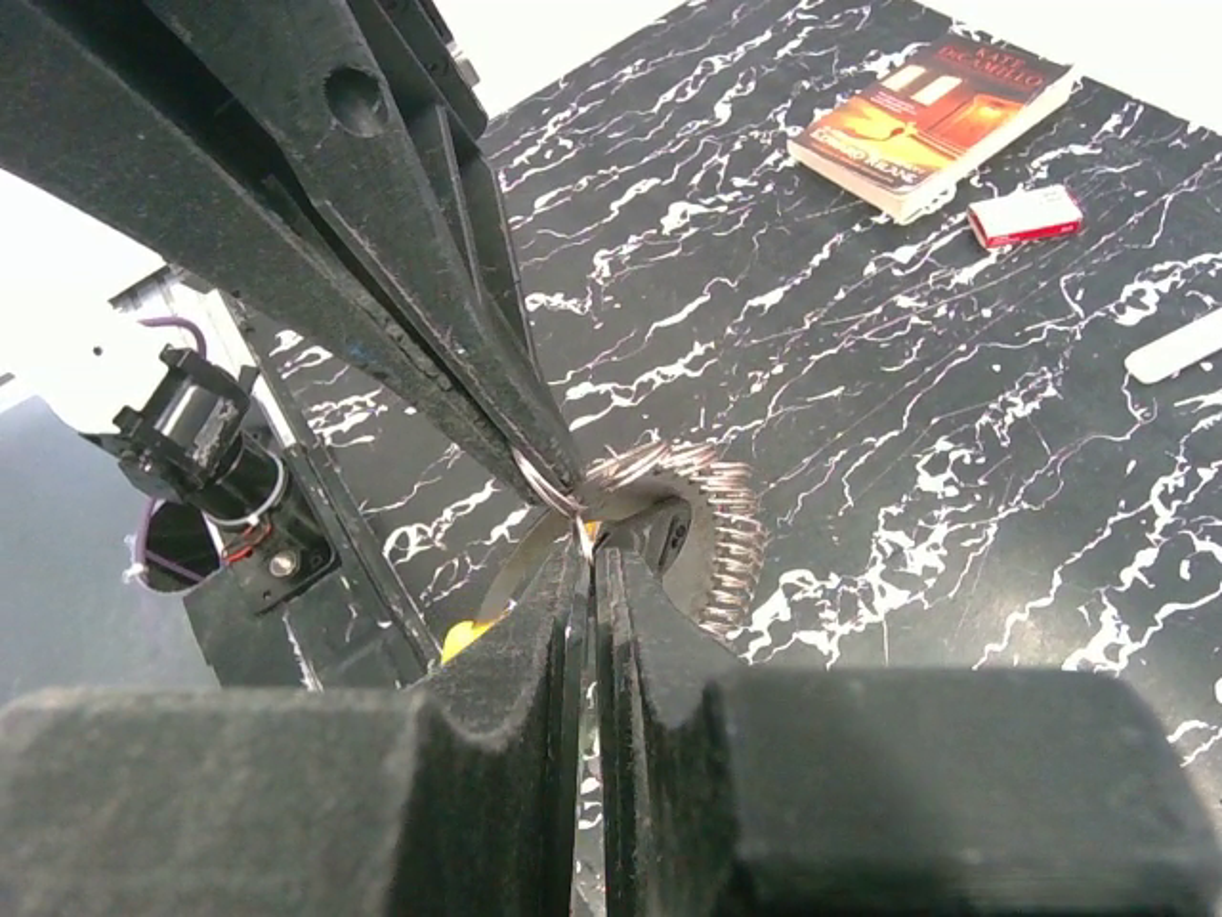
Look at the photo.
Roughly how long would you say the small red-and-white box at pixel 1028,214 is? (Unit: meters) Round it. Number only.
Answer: 0.08
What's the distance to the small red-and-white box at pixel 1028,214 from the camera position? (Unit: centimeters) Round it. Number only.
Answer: 56
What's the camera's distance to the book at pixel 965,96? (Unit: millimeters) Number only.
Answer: 622
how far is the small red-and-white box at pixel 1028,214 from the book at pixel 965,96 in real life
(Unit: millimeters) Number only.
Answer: 138
